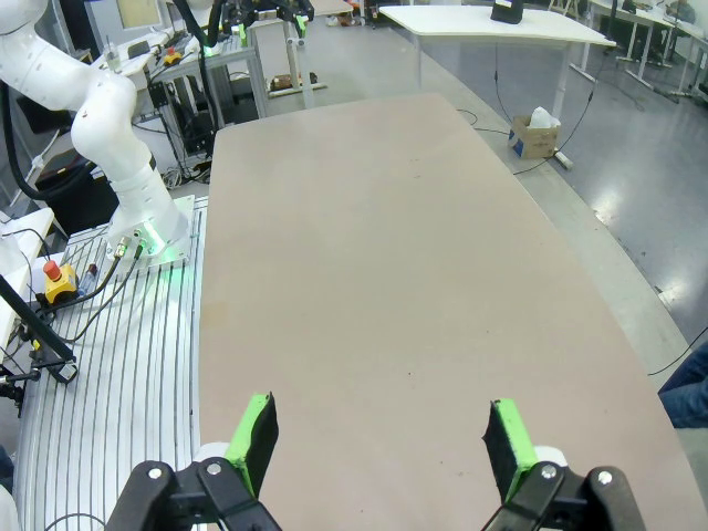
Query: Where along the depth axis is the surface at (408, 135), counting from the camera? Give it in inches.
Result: 33.5 inches
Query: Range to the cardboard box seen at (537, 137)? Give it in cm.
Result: 218.4 centimetres
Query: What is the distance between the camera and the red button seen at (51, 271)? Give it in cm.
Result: 73.6 centimetres
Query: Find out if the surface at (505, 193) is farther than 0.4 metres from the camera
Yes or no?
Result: Yes
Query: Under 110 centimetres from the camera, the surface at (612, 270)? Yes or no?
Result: No
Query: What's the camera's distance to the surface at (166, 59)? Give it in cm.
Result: 187.0 centimetres
